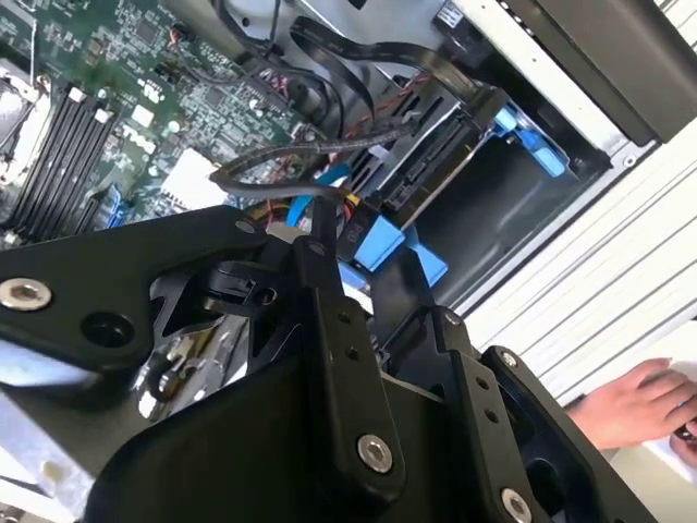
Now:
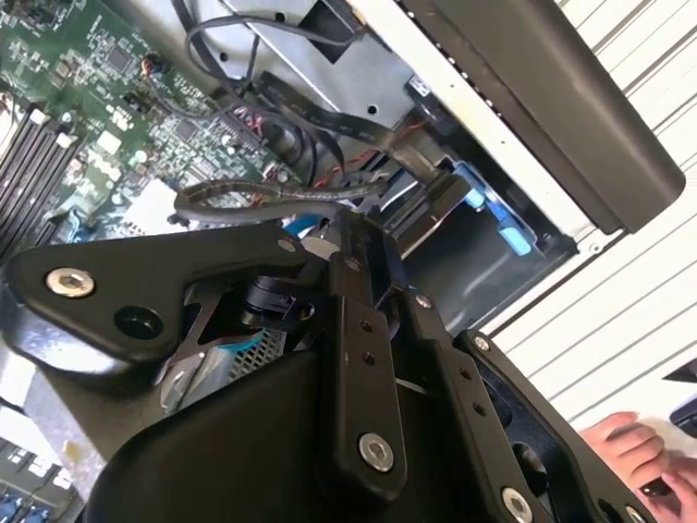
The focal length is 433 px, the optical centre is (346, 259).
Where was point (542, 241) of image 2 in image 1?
[575, 165]
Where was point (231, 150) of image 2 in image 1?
[259, 114]
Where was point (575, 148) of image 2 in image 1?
[605, 60]
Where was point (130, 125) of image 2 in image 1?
[161, 97]
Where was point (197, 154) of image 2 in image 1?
[227, 120]
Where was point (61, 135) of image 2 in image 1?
[99, 111]
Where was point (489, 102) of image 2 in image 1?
[518, 19]
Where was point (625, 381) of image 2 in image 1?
[657, 322]
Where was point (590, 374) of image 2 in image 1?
[622, 316]
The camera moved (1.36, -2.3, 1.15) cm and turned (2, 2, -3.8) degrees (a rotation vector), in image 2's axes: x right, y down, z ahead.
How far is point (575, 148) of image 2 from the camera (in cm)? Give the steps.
In image 1: (605, 60)
Lens distortion: small
With the camera's turn undone = (605, 60) rotated by (-2, -2, 3.8) degrees = (593, 98)
Shift in y = 98 - 148 = -50 px
Pixels from centre = 98 - 259 = -161 px
Depth = (focal length * move down - pixels from centre * move ahead) / shift = (433 * (-2.3) - (-161) * 1.15) / (-50) = (-995.9 - (-185.15)) / (-50) = -810.75 / (-50) = 16.2 cm
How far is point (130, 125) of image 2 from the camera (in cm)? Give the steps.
In image 1: (161, 97)
Lens distortion: small
With the camera's turn undone = (161, 97) rotated by (-2, -2, 3.8) degrees = (156, 99)
Shift in x = 156 - 130 = 26 px
Pixels from centre = 156 - 346 = -190 px
Depth = (focal length * move right - pixels from centre * move ahead) / shift = (433 * 1.36 - (-190) * 1.15) / 26 = (588.88 - (-218.5)) / 26 = 807.38 / 26 = 31.1 cm
